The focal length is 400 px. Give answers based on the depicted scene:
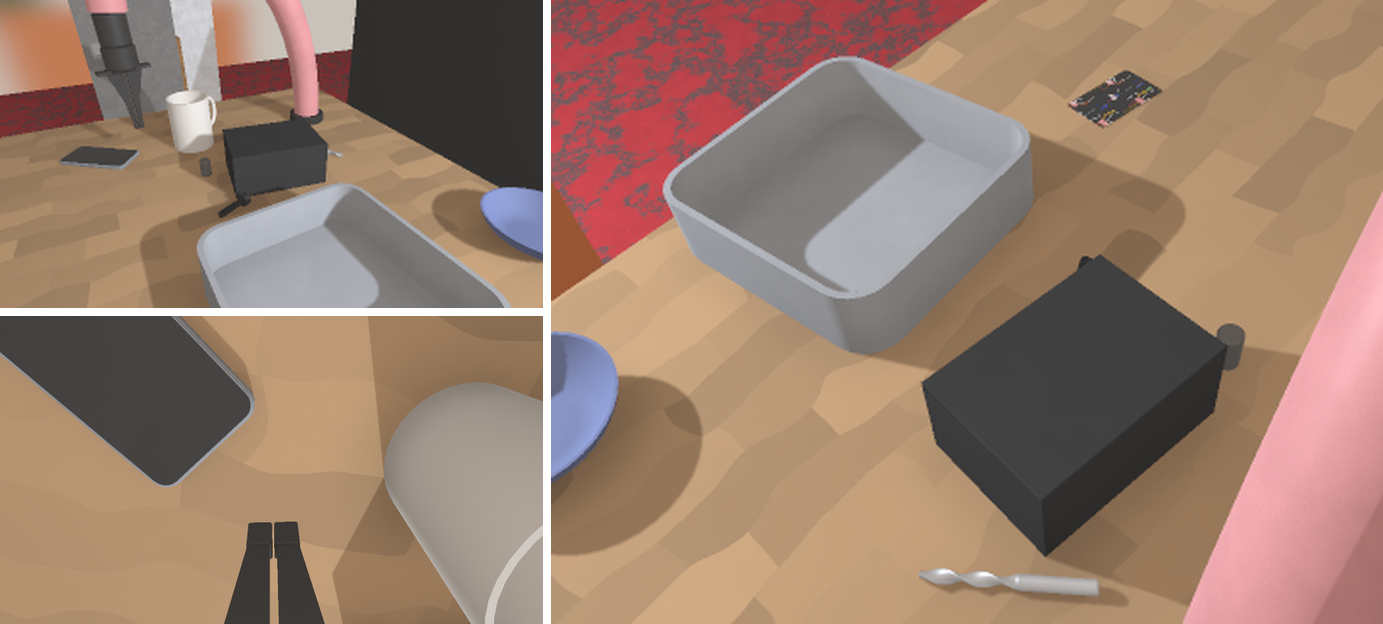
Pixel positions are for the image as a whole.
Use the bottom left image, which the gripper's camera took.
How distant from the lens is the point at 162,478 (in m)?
0.217

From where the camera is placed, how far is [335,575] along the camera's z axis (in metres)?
0.256

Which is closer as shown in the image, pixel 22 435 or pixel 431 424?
pixel 431 424

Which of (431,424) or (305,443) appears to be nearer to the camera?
(431,424)

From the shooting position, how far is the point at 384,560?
0.827 feet

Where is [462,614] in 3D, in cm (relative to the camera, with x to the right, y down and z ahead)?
(13.5, 10.2, 27.2)

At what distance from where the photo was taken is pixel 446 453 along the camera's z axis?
16.5cm

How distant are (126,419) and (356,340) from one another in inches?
4.82

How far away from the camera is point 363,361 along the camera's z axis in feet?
0.664

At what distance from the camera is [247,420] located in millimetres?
213

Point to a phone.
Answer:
(121,374)

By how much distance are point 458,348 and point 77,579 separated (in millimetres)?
259

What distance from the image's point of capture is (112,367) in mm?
194

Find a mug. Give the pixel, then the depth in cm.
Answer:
[497,504], 12.7 cm

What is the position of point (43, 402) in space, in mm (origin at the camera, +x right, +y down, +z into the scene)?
(-116, -34, 208)

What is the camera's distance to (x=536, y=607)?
17.3 cm

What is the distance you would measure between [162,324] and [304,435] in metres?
0.089

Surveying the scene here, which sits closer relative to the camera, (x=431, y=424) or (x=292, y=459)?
(x=431, y=424)

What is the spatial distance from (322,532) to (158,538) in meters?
0.100
